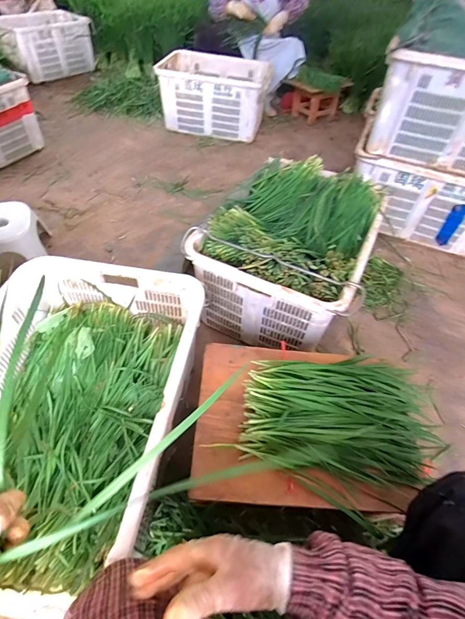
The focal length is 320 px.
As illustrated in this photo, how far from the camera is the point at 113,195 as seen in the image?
5.185 feet

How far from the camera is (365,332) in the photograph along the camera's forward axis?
1.153m

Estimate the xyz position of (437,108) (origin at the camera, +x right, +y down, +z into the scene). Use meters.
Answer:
(0.687, -0.675, 1.082)

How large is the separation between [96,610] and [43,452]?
1.396 ft

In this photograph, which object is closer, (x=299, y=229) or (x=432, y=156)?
(x=299, y=229)

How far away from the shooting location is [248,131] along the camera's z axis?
1971 mm

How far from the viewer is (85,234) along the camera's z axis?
1.403m

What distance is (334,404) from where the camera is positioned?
0.631 meters

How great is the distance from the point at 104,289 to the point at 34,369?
0.851ft

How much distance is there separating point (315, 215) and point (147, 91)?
76.12 inches

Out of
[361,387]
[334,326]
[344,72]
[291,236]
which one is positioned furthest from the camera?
[344,72]

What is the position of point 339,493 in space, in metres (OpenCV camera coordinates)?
(0.193, 0.332, 0.583)

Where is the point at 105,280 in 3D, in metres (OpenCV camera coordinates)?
(-0.334, -0.076, 0.847)

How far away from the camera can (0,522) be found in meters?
0.272

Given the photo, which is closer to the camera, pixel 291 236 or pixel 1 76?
pixel 291 236

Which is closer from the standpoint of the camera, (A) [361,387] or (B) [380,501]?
(B) [380,501]

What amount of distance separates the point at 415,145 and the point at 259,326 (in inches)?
35.56

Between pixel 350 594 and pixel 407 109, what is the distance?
136.7 cm

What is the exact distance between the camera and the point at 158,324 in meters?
0.914

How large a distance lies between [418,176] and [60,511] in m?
1.504

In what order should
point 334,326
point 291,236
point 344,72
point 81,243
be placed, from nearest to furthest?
point 291,236
point 334,326
point 81,243
point 344,72

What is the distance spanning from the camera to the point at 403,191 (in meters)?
1.289

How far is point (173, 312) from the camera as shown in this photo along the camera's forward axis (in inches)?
34.93
